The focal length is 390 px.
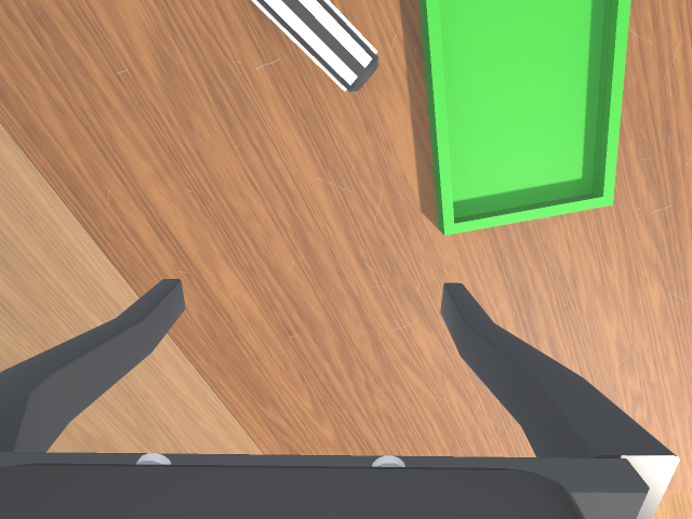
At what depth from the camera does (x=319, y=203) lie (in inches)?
9.48

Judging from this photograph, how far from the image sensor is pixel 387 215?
246mm

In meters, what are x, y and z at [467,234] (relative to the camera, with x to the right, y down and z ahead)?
(0.080, -0.017, 0.254)

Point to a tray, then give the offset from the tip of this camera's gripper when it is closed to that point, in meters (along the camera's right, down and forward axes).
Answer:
(522,106), offset (0.114, -0.101, 0.095)

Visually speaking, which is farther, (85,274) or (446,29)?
(85,274)

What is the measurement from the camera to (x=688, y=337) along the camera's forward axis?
29.6 centimetres

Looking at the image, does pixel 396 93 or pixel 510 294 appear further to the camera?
pixel 510 294

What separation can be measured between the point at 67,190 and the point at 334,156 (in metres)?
0.159

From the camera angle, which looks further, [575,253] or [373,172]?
[575,253]

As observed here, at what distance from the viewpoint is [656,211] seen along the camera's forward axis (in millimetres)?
257

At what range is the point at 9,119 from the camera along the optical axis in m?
0.213

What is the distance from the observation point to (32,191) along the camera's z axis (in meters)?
0.922

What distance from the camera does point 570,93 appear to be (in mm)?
224

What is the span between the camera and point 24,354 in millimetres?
1075

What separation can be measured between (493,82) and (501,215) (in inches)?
3.00

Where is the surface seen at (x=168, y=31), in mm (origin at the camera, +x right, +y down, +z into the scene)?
(-93, -119, 203)

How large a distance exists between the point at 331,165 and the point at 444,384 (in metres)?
0.186

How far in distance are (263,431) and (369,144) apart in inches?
9.05
